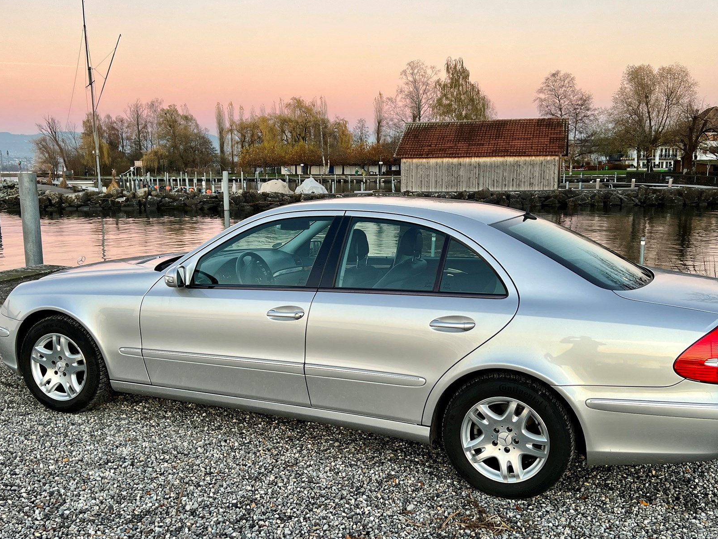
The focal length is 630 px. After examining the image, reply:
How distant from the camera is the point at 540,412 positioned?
3.18 m

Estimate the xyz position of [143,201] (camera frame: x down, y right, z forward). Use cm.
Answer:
(-583, -1854, 5445)

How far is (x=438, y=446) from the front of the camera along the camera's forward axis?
4126 mm

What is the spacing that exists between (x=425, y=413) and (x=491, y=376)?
0.45 metres

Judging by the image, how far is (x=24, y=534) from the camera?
3078 millimetres

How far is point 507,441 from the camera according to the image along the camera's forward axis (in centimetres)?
334

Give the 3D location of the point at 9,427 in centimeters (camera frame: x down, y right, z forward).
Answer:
(112, -248, 441)

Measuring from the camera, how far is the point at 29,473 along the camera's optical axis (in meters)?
3.72

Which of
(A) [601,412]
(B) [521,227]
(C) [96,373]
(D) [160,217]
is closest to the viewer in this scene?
(A) [601,412]

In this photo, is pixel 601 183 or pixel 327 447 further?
pixel 601 183

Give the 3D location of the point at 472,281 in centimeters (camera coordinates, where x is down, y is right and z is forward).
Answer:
(7, 62, 346)

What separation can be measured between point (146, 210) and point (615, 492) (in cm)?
5283

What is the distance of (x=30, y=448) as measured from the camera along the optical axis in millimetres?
4066

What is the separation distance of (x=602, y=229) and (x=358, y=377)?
3416cm

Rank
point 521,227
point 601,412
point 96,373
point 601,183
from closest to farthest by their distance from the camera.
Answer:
1. point 601,412
2. point 521,227
3. point 96,373
4. point 601,183

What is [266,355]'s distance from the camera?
387 cm

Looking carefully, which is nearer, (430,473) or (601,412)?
(601,412)

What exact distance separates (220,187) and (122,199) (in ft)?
54.2

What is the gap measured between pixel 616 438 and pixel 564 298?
74 centimetres

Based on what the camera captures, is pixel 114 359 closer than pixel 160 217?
Yes

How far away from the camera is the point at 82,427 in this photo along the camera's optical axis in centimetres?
441

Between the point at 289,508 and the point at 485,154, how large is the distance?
50.2 m

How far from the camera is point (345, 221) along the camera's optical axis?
12.9ft
